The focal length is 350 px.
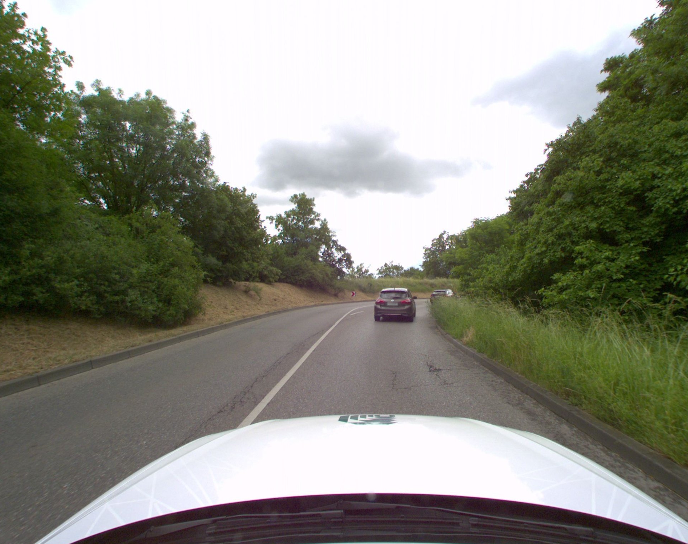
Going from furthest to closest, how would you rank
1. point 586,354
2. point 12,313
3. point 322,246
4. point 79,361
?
point 322,246
point 12,313
point 79,361
point 586,354

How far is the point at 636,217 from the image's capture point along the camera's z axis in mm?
7449

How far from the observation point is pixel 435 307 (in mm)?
13509

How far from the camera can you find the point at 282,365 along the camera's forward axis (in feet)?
21.8

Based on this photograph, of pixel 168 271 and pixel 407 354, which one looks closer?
pixel 407 354

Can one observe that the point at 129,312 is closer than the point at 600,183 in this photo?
No

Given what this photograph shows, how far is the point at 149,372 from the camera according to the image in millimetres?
6222

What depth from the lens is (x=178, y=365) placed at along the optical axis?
6720mm

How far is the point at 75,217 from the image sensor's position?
9.15 meters

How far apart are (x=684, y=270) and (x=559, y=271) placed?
3.06 metres

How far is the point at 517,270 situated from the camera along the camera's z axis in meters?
9.57

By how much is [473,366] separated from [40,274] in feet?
33.3

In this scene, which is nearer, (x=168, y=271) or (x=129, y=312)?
(x=129, y=312)

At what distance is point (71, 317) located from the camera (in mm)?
9441

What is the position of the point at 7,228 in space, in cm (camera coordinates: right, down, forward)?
(-681, -85, 745)

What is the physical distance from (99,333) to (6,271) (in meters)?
2.41

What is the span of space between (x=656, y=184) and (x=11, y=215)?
13396 millimetres

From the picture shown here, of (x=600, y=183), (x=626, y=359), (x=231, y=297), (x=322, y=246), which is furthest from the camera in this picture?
(x=322, y=246)

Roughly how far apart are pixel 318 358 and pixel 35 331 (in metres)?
6.37

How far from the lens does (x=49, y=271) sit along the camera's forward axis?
8940mm

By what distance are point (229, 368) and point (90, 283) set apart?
5.89m

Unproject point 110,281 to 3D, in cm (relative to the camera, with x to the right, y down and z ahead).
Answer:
(-667, 30, 1034)

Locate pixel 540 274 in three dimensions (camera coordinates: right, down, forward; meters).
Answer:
(6.20, 0.10, 10.58)
